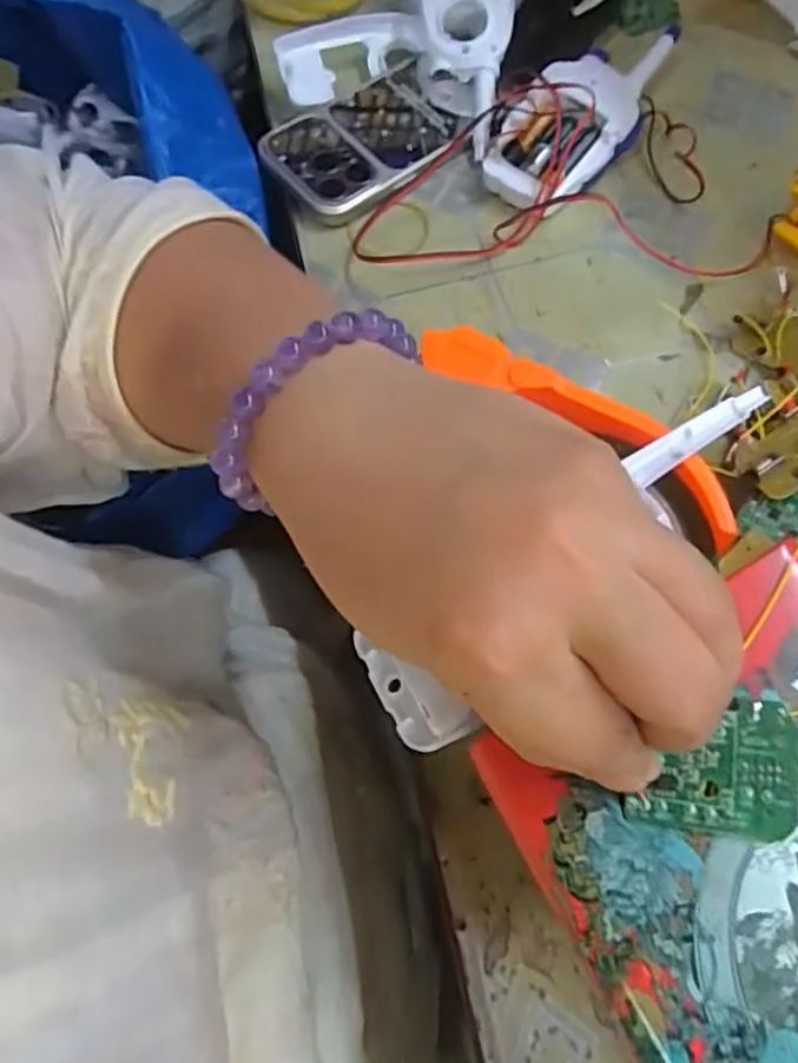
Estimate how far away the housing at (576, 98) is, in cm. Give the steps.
Edge pixels: (491, 191), (679, 30)
Real span: about 15.2 cm
Span in pixels = sqrt((679 - 491)^2 + (191 - 30)^2) = 248 px
Focal length: about 730 px
Distance = focal length * real span / span in pixels = 730 * 15.2 / 248 = 44.7 cm
